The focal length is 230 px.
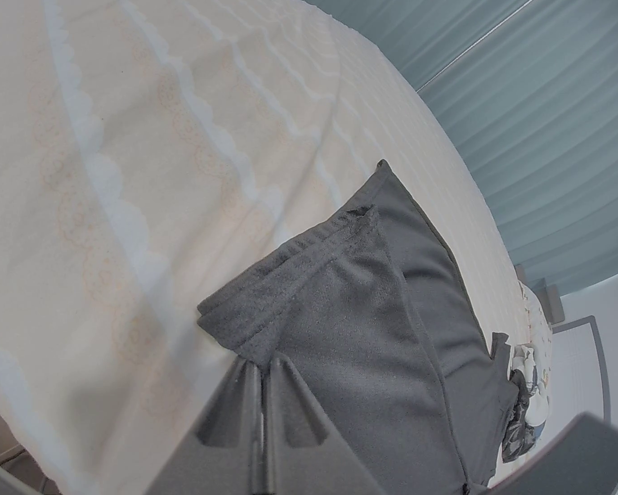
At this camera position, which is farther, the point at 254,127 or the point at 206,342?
the point at 254,127

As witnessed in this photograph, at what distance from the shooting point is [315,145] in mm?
189

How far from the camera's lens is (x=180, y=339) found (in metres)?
0.084

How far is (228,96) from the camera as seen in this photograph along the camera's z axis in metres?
0.149

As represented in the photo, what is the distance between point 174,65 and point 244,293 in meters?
0.170

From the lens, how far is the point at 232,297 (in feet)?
0.326

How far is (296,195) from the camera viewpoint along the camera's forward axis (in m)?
0.155

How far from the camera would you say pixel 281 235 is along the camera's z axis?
5.36 inches

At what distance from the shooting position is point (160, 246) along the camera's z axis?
3.53 inches

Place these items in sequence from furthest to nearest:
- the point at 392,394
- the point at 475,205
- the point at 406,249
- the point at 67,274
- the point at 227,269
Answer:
the point at 475,205 > the point at 406,249 > the point at 392,394 > the point at 227,269 > the point at 67,274

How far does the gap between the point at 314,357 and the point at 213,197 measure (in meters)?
0.102

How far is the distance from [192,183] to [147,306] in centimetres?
6.6

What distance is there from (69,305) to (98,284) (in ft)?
0.048

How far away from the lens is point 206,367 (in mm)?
86

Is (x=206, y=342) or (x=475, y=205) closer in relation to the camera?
(x=206, y=342)

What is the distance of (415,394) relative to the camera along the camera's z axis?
0.157m

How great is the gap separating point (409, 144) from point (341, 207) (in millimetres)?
311

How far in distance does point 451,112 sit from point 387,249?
1532mm

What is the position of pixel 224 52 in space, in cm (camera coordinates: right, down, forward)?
(-7.0, -18.1, 16.4)

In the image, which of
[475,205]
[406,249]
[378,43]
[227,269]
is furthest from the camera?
[378,43]

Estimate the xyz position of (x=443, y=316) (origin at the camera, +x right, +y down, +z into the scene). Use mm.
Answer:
(142, 71, 230)

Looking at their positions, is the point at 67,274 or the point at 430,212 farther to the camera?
the point at 430,212

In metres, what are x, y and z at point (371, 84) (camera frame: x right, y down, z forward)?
(0.143, -0.332, 0.425)
